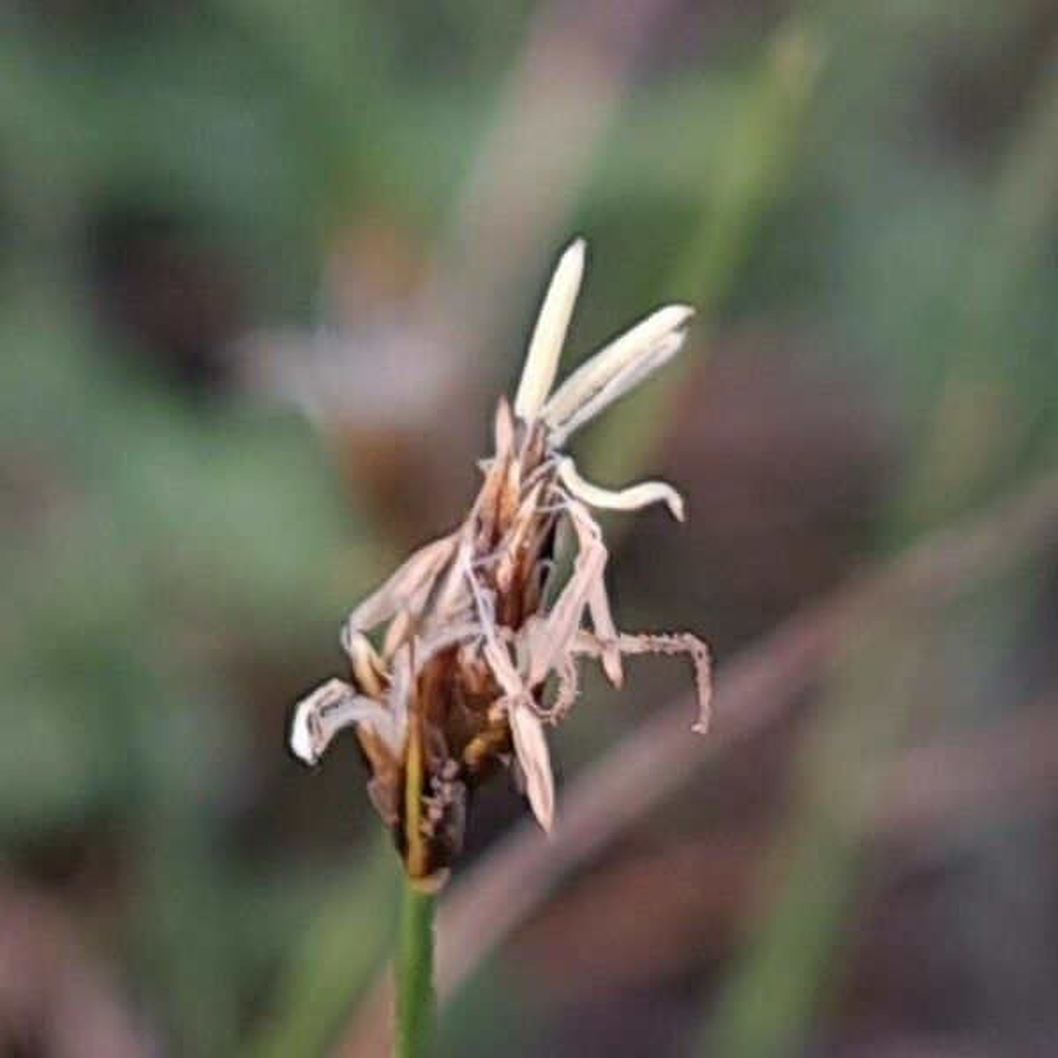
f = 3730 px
(1) Depth reading at the carex divisa flower head at (496,605) in mm? Use a full sentence.
Solution: The z-distance from the camera to the carex divisa flower head at (496,605) is 87 millimetres.
(2) What's the actual width across the carex divisa flower head at (496,605) in mm? Use a full sentence.
Solution: The true width of the carex divisa flower head at (496,605) is 8 millimetres.
(3) Next: overall length of the carex divisa flower head at (496,605). Measure in mm. Use a full sentence.
Solution: In real life, the carex divisa flower head at (496,605) is about 14 millimetres long.
